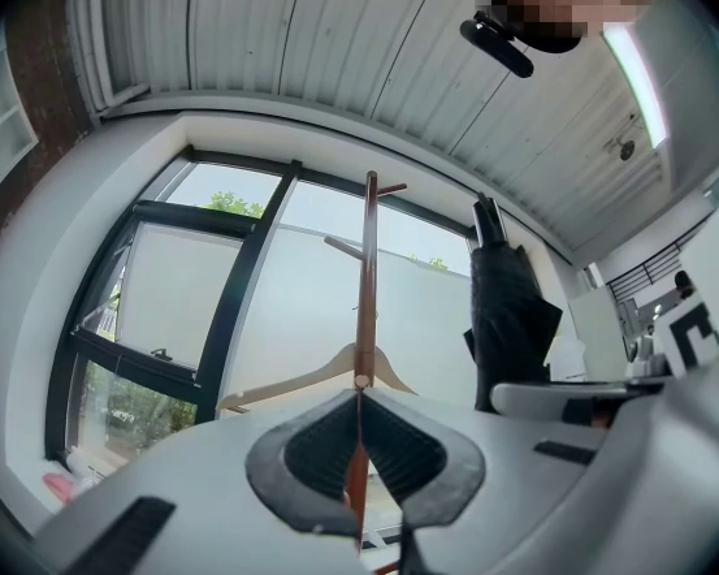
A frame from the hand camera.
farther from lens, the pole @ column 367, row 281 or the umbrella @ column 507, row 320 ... pole
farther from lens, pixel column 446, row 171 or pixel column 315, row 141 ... pixel column 446, row 171
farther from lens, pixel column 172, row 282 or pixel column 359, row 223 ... pixel column 359, row 223
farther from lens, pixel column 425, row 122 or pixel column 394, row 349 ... pixel column 425, row 122
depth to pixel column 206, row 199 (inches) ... 41.9
